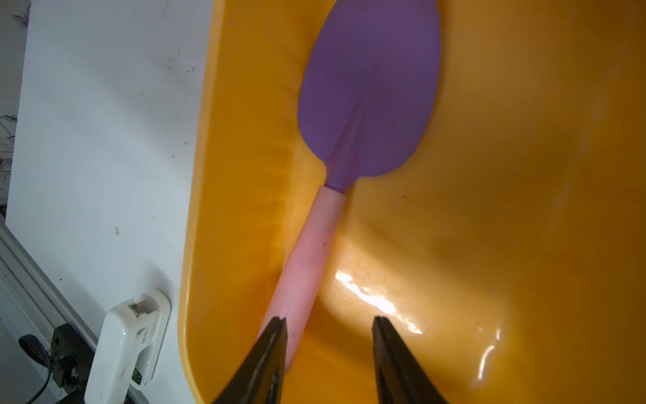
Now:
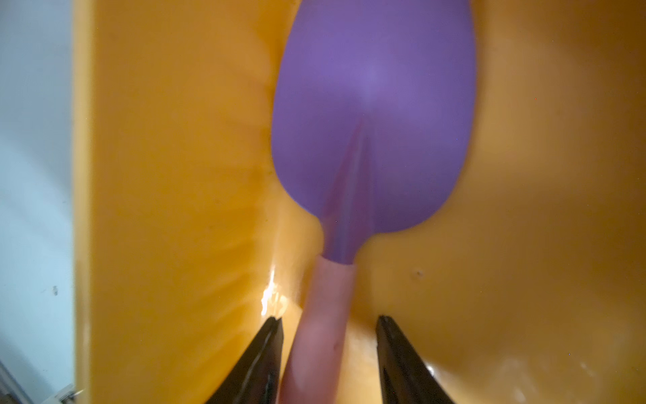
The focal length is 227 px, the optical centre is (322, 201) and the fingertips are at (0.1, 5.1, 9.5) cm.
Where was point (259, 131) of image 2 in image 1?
[291, 92]
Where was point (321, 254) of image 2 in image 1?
[323, 184]
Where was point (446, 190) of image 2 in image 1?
[414, 146]
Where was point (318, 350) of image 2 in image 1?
[312, 243]
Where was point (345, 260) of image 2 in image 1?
[339, 188]
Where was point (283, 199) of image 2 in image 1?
[305, 150]
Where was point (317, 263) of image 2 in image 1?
[320, 190]
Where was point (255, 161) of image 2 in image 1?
[288, 115]
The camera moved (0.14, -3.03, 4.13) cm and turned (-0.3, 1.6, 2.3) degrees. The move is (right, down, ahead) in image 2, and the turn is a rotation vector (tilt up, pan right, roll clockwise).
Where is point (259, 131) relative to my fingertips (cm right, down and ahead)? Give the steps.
Match in image 1: (291, 92)
Lens distortion: small, but non-square pixels can throw off triangulation
Depth ≈ 8.8 cm
Right of the camera ≈ -2.5 cm
Down from the camera ≈ -2.5 cm
From the fingertips = (right, down, depth) - fingertips = (-2.5, -2.5, 8.8) - (0.1, 5.1, 9.5) = (-2.6, -7.6, -0.7) cm
Would closing now pinch that exact spot? no
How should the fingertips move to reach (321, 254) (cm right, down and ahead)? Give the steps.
Match in image 1: (323, 184)
Lens distortion: small
Without the rotation = (323, 184) rotated by (0.3, -1.6, -2.3) degrees = (316, 183)
Disparity in y = 183 - 254 = -71 px
Pixels from centre = 183 - 201 = -18 px
Depth = (focal length · move down - pixels from centre · move ahead) / disparity = (227 · (-3.03) - (-18) · 4.13) / (-71) = (-687.81 - (-74.34)) / (-71) = -613.47 / (-71) = 8.6 cm
Right of the camera = (x - centre x) · depth / focal length = (321 - 322) · 8.6 / 227 = 0.0 cm
Down from the camera = (y - centre y) · depth / focal length = (254 - 201) · 8.6 / 227 = 2.0 cm
From the fingertips = (right, down, depth) - fingertips = (0.0, 2.0, 8.6) - (0.1, 5.1, 9.5) = (-0.1, -3.1, -0.9) cm
Would closing now pinch that exact spot? no
